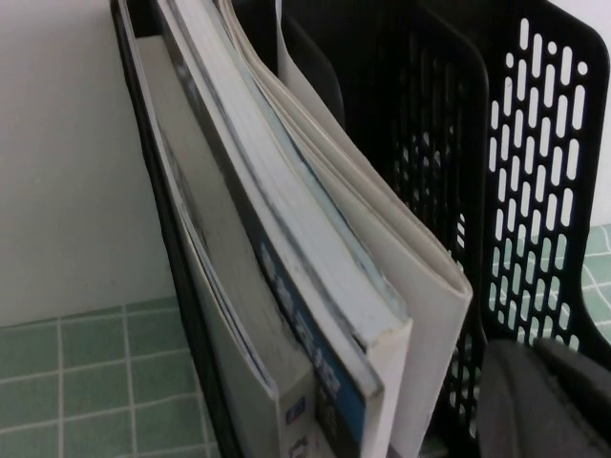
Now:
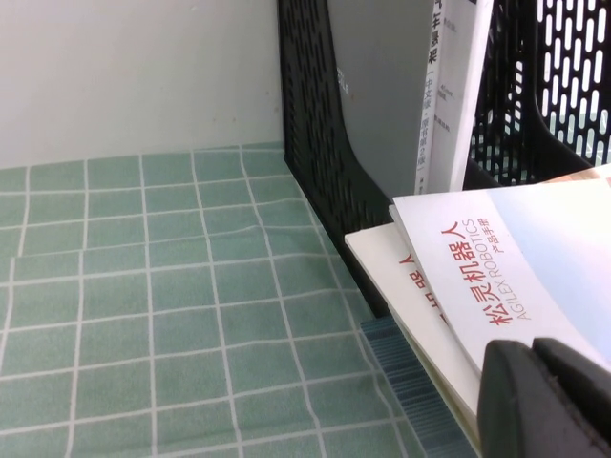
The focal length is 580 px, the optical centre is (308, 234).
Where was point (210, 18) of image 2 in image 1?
[68, 182]
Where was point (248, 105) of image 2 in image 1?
[132, 264]
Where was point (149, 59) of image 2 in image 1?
out of view
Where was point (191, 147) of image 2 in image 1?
[60, 313]
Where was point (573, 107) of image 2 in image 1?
[525, 285]
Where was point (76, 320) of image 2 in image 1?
out of view
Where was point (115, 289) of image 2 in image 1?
out of view
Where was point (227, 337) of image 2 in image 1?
out of view
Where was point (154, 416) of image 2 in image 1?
out of view
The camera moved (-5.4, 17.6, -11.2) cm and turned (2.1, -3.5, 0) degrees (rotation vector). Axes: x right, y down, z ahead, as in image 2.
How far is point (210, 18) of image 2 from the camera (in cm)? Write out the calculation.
Match in image 1: (68, 182)
Lens distortion: small
Corrected for the turn = (68, 182) rotated by (-2.1, 3.5, 0) degrees = (109, 204)
Parallax in y = 204 − 18 = 186 px
Pixels from centre = 204 − 234 = -30 px
Depth = (focal length × move down − pixels from centre × move ahead) ÷ parallax = (580 × 17.6 − (-30) × (-11.2)) ÷ 186 = (10208 − 336) ÷ 186 = 9872 ÷ 186 = 53.1 cm
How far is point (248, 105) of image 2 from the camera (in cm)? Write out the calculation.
Match in image 1: (132, 264)
Lens distortion: small
Corrected for the turn = (132, 264) rotated by (-2.1, 3.5, 0) degrees = (170, 285)
Parallax in y = 285 − 105 = 180 px
Pixels from centre = 285 − 234 = 51 px
Depth = (focal length × move down − pixels from centre × move ahead) ÷ parallax = (580 × 17.6 − 51 × (-11.2)) ÷ 180 = (10208 − (-571.2)) ÷ 180 = 10779.2 ÷ 180 = 59.9 cm
